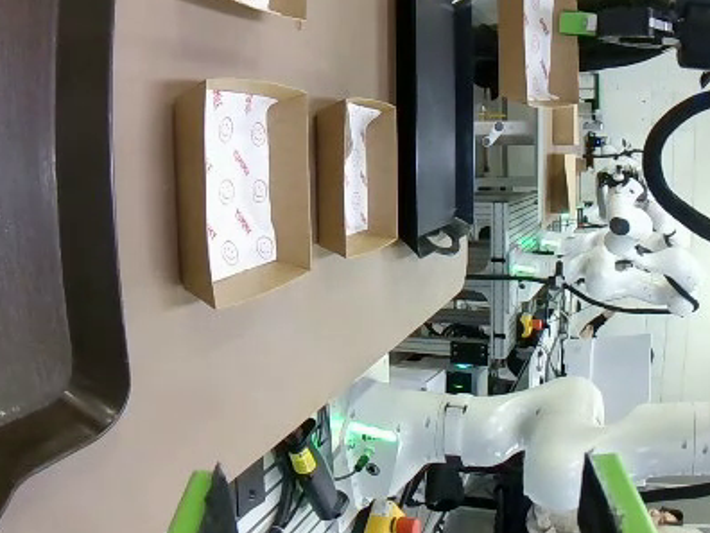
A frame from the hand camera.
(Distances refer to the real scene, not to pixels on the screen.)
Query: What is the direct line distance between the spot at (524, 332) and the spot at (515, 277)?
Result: 27.0 cm
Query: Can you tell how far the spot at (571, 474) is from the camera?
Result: 84.6 cm
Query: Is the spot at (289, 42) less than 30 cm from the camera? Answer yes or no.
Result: No
